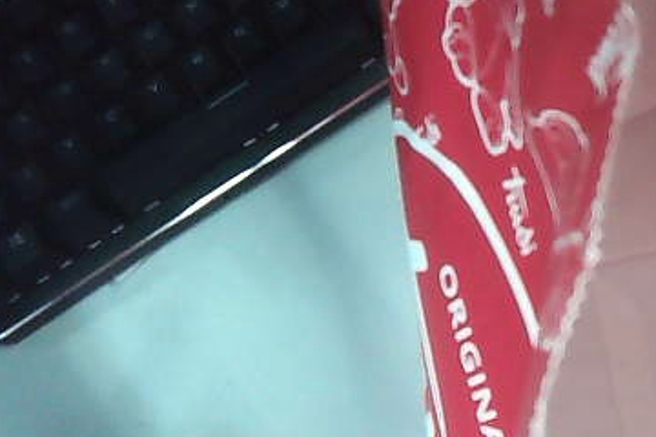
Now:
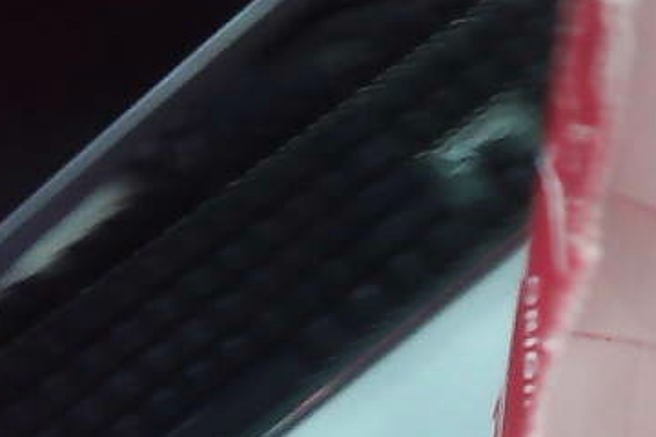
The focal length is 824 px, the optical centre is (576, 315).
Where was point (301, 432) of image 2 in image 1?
[355, 127]
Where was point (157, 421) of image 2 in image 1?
[189, 88]
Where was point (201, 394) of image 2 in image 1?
[241, 61]
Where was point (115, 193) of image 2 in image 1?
out of view
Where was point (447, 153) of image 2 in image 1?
out of view
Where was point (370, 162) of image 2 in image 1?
out of view
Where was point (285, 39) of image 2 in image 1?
out of view
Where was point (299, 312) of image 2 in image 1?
out of view
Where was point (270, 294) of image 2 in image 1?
out of view
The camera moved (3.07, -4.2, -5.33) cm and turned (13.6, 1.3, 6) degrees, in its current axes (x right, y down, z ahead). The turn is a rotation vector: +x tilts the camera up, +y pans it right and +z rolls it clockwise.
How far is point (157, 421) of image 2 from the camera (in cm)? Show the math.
Match in image 1: (189, 88)
Lens distortion: small
Without the rotation = (189, 88) rotated by (-13.6, -1.3, -6) degrees = (167, 329)
Parallax in y = 329 - 421 = -92 px
Pixels from centre = 329 - 315 = 14 px
Depth = (focal length * move down - pixels from centre * move ahead) / parallax = (824 * (-4.2) - 14 * (-5.33)) / (-92) = (-3460.8 - (-74.62)) / (-92) = -3386.18 / (-92) = 36.8 cm
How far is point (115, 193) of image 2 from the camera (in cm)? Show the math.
Match in image 1: out of view, so can't triangulate
Depth by eye ~ 41.8 cm
